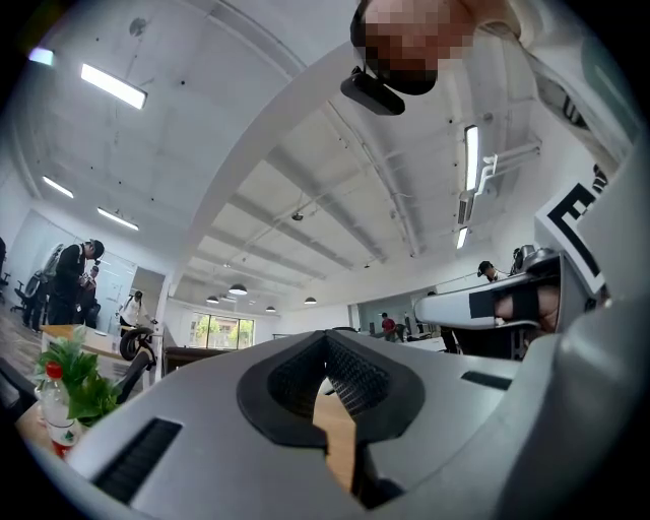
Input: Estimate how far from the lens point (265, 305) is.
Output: Around 687.0 cm.
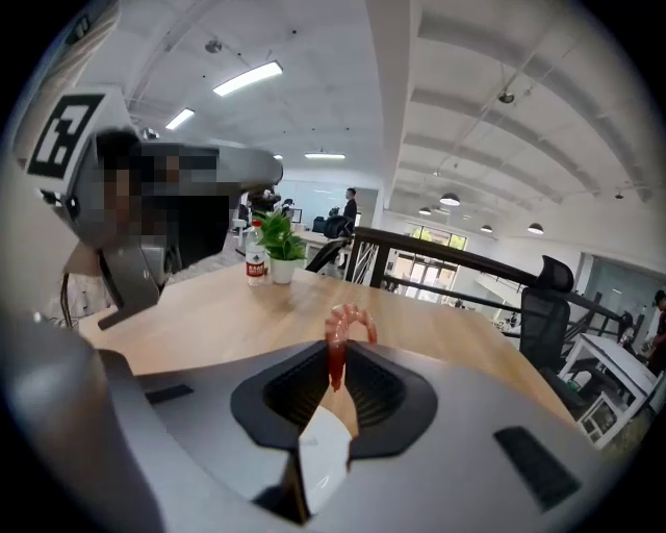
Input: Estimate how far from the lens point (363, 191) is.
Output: Around 515.0 cm.
